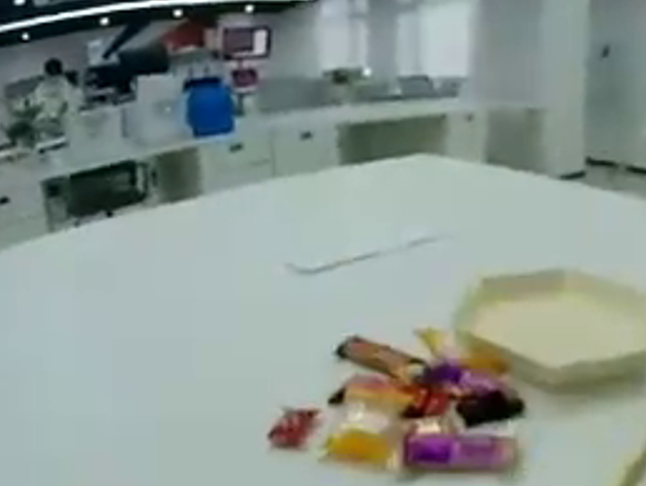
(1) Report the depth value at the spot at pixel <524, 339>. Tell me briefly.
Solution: The camera sees the spot at pixel <524, 339> at a depth of 47.9 cm.
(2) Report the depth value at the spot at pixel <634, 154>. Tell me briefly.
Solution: The camera sees the spot at pixel <634, 154> at a depth of 451.8 cm.
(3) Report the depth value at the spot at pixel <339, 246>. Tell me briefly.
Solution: The camera sees the spot at pixel <339, 246> at a depth of 80.3 cm.
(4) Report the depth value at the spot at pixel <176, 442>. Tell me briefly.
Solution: The camera sees the spot at pixel <176, 442> at a depth of 39.0 cm.
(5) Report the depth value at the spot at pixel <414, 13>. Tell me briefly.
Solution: The camera sees the spot at pixel <414, 13> at a depth of 606.6 cm.
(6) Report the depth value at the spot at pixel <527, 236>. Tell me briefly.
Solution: The camera sees the spot at pixel <527, 236> at a depth of 78.6 cm.
